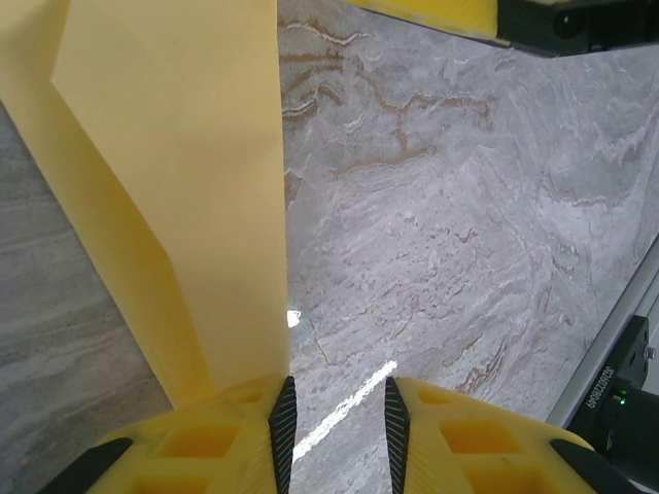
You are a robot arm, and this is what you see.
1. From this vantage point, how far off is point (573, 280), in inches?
~9.5 inches.
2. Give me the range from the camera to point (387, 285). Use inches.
~5.2 inches.
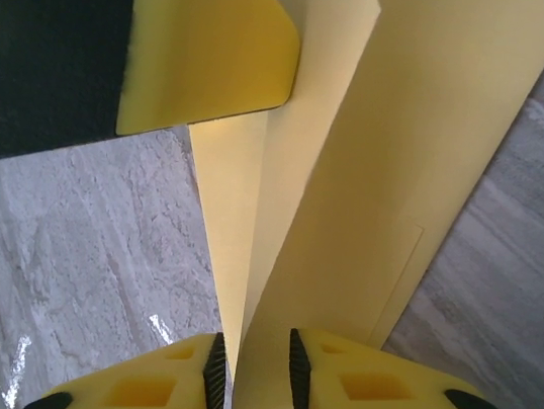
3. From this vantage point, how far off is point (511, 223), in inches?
~3.1 inches.
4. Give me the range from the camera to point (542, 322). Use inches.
~2.9 inches.
